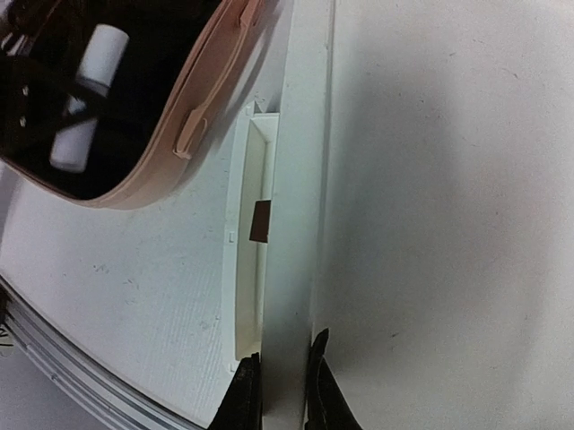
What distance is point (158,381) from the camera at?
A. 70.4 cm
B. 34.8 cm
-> B
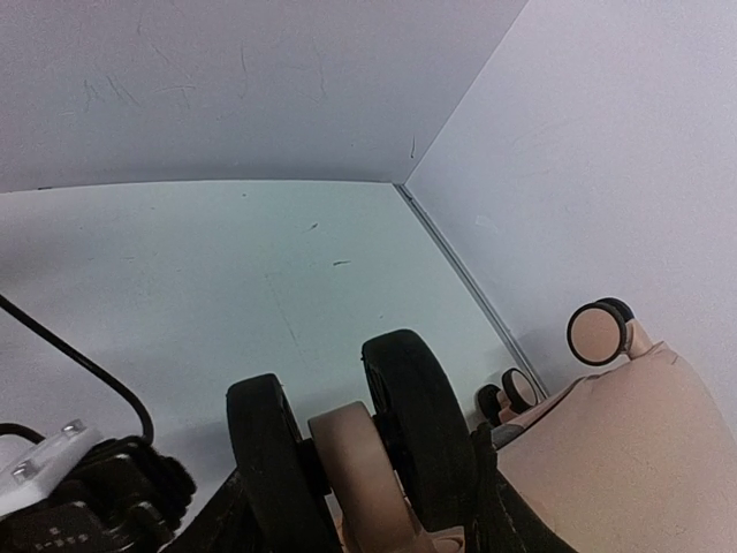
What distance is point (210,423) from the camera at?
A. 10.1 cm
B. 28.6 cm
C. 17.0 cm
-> B
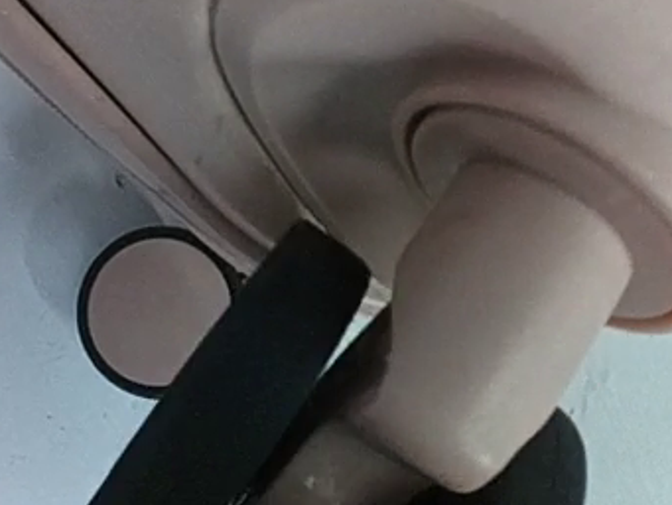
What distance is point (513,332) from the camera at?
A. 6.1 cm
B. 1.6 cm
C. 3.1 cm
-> A
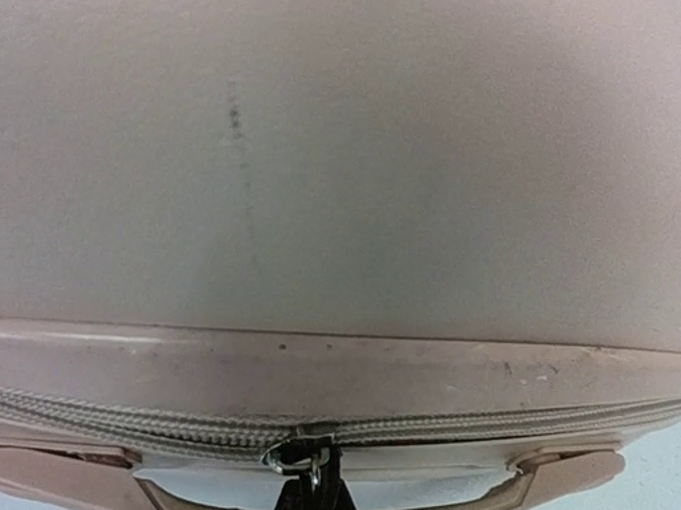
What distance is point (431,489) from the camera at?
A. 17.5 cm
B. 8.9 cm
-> A
